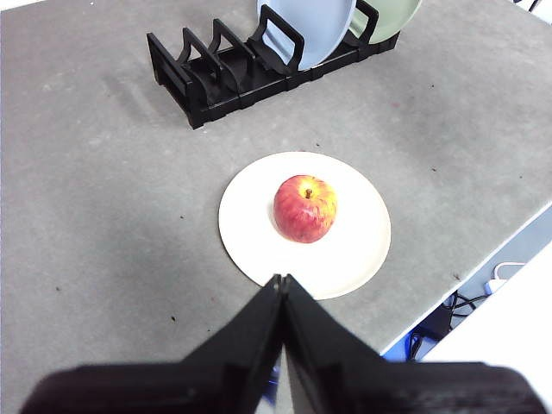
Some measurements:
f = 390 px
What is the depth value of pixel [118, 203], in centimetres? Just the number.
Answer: 47.5
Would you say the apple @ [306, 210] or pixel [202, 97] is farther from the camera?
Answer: pixel [202, 97]
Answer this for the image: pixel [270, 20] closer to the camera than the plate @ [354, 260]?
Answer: No
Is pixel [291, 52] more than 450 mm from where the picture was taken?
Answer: Yes
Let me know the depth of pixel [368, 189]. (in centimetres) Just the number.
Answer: 50.8
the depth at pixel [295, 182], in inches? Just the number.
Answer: 18.0
